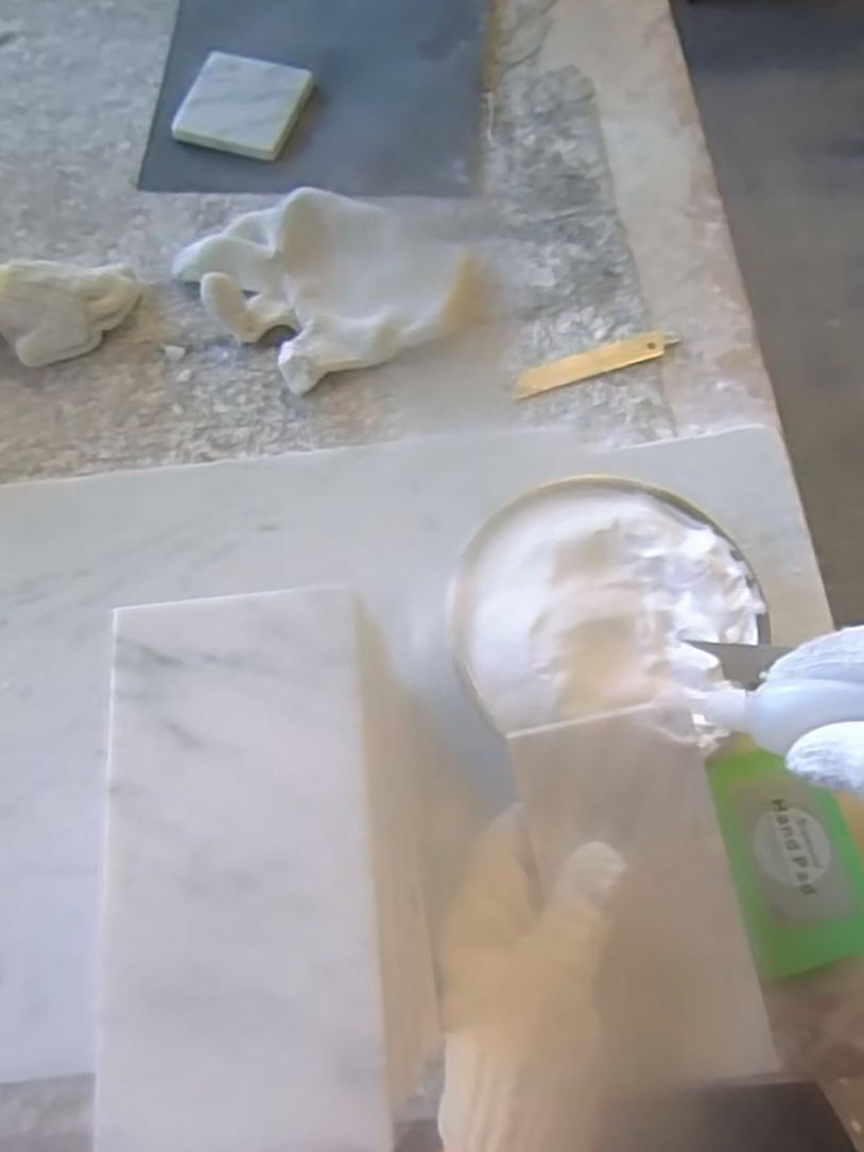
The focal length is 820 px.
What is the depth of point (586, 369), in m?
0.487
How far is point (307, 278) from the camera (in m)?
0.482
